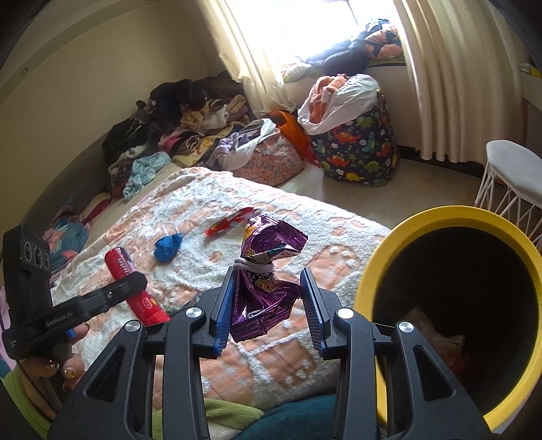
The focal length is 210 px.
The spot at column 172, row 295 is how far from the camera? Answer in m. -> roughly 0.291 m
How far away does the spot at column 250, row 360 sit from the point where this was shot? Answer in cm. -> roughly 18.7 cm
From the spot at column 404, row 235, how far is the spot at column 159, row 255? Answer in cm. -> roughly 40.3 cm
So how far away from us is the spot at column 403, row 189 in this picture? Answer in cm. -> roughly 98.5 cm
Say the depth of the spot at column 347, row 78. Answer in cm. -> roughly 90.6 cm
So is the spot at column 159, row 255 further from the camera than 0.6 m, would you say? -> no
